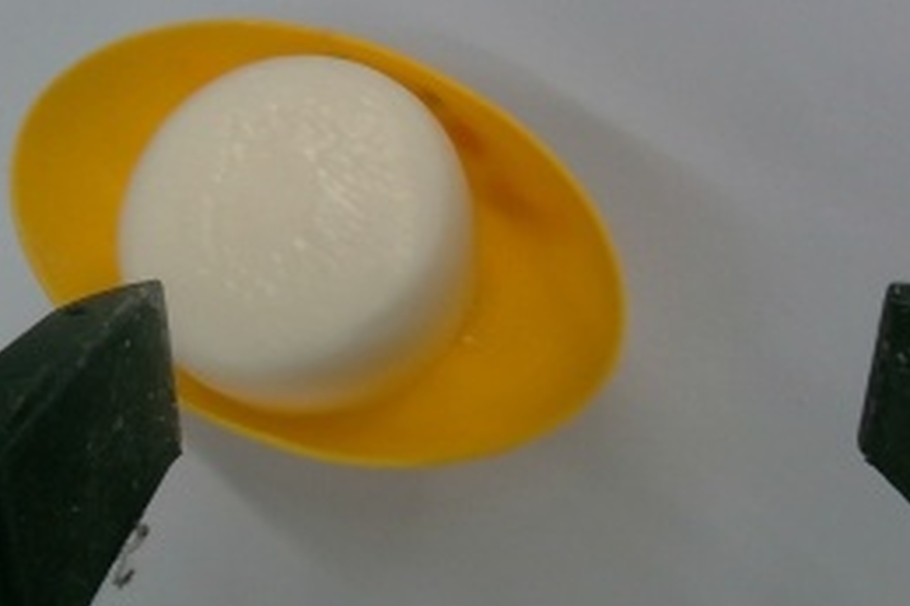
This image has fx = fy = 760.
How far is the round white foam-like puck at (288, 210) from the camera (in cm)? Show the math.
Real size ≈ 7.5 cm
Edge pixels: (211, 86), (397, 384)
Apparent size = sqrt((397 - 211)^2 + (384 - 86)^2) = 351 px
Distance = focal length * real size / apparent size = 760 * 7.5 / 351 = 16.2 cm
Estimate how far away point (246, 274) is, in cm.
15.1
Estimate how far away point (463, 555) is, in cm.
16.8
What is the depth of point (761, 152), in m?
0.184
